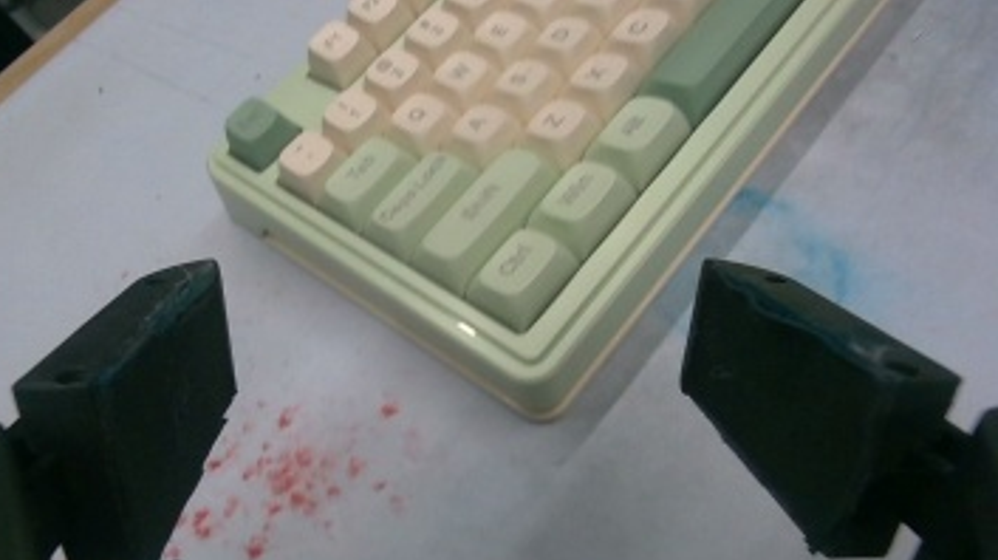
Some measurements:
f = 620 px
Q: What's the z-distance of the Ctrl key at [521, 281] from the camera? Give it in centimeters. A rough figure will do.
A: It's roughly 14 centimeters from the lens.
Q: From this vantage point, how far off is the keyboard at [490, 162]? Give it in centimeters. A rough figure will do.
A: Close to 16 centimeters.
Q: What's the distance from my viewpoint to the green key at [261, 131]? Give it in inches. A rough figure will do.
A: About 7 inches from the camera.
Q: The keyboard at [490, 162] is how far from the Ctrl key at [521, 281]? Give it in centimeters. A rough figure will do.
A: Estimated: 4 centimeters.
